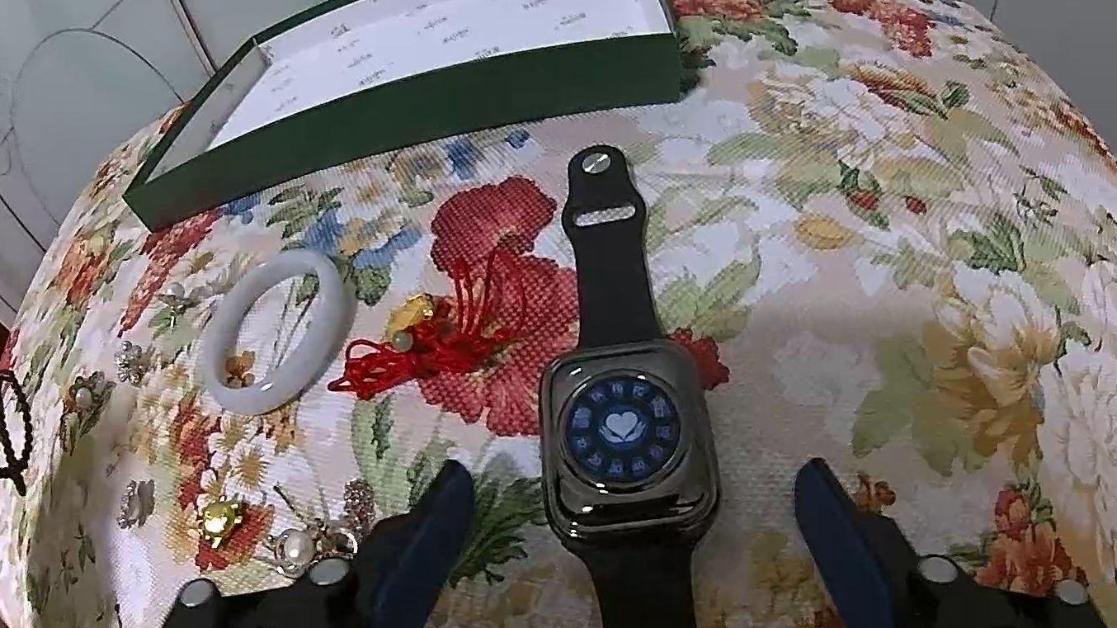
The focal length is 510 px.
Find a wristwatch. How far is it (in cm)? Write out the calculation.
Position in the image: (629, 473)
Opposite edges: (547, 516), (716, 509)
Size in pixels = √((716 - 547)² + (516 - 509)²) = 169 px
Actual size ≈ 3.7 cm
Depth = focal length · actual size / size in pixels = 510 · 3.7 / 169 = 11.2 cm
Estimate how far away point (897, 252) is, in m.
0.16
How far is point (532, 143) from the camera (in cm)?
19.7
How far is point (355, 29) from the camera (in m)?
0.30
